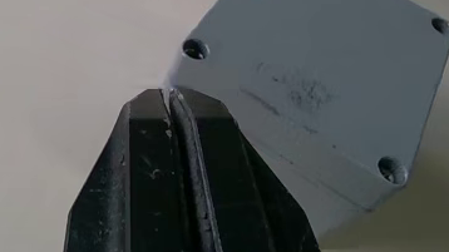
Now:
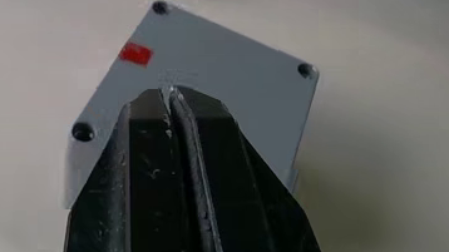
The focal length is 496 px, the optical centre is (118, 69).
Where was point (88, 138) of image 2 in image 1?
[198, 57]
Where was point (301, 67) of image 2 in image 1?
[435, 21]
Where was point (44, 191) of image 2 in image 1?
hidden
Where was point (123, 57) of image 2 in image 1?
out of view
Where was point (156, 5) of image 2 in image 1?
out of view
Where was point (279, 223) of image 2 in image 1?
on the gripper
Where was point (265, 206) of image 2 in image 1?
on the gripper
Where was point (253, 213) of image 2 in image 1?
on the gripper
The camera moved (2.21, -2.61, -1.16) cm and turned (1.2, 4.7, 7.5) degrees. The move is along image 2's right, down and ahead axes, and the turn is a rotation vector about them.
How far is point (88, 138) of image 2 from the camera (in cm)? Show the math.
Same point in image 1: (198, 57)
Lens distortion: small
Without the rotation = (198, 57) rotated by (-1.2, -4.7, -7.5) degrees = (155, 60)
Shift in y = 60 - 138 = -78 px
Pixels from centre = 60 - 69 = -9 px
Depth = (focal length × move down - pixels from centre × move ahead) / shift = (496 × (-2.61) - (-9) × (-1.16)) / (-78) = (-1294.56 - 10.44) / (-78) = -1305 / (-78) = 16.7 cm
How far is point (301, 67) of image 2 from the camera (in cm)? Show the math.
Same point in image 1: (435, 21)
Lens distortion: too large to triangulate
Depth by eye ≈ 19.3 cm
